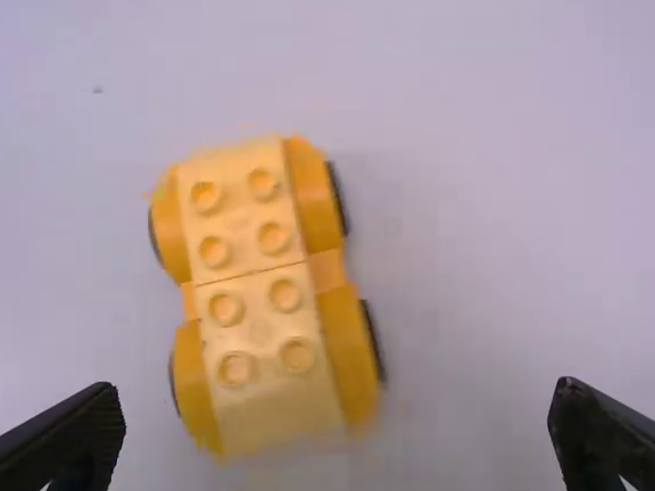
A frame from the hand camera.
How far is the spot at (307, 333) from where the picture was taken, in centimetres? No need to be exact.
12 centimetres

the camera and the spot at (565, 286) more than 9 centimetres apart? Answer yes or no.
yes

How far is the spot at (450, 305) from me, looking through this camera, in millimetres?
154 millimetres

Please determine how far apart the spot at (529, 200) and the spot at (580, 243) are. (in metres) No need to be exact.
0.02 metres

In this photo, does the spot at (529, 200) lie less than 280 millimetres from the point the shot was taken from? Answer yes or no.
yes

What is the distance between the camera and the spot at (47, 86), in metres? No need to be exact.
0.18 metres

